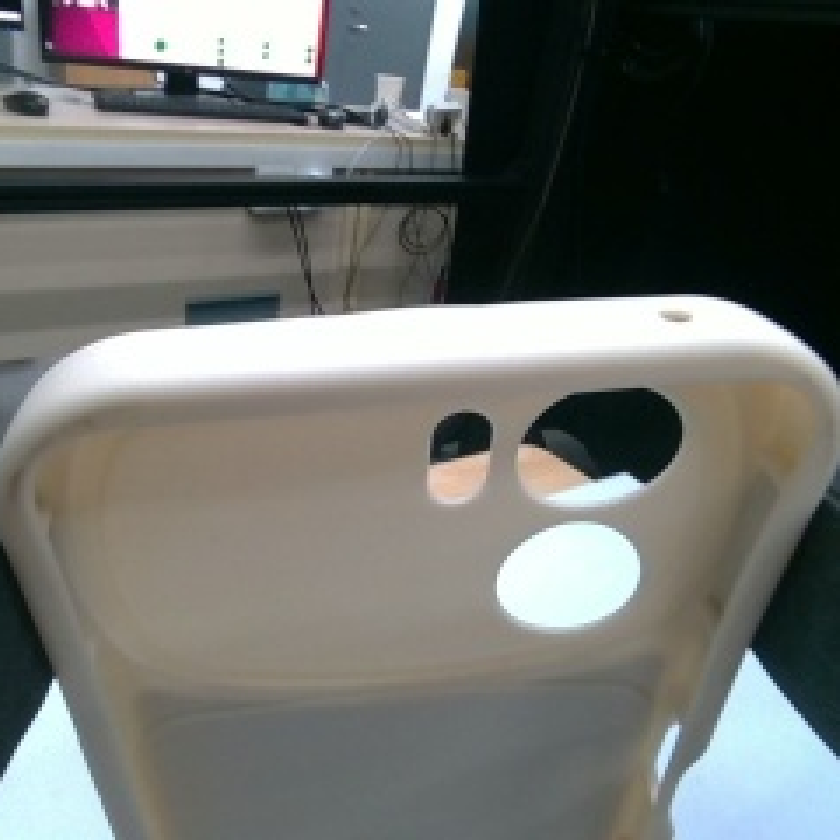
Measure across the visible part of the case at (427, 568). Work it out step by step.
Physical size ≈ 8.0 cm
Edge pixels: (15, 568), (782, 568)
Apparent size = 782 - 15 = 767 px
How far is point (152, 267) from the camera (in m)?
1.472
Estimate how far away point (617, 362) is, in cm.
6.8
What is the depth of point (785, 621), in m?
0.085
